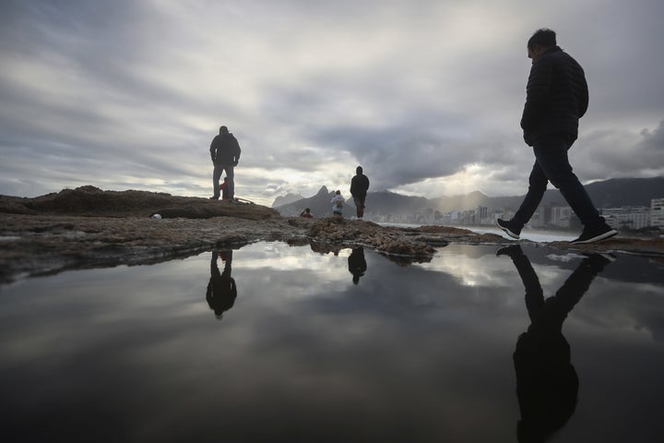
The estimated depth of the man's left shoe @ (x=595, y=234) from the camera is 2.95m.
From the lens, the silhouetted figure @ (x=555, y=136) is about 2.97m away.
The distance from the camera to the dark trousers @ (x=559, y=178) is 2.96m.
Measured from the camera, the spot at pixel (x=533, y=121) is 3.00m away.
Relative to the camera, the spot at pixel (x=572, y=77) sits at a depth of 2.93m.
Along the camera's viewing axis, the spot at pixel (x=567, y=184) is 2.95m out.
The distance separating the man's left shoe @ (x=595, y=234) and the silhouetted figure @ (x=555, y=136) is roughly 0.86m.
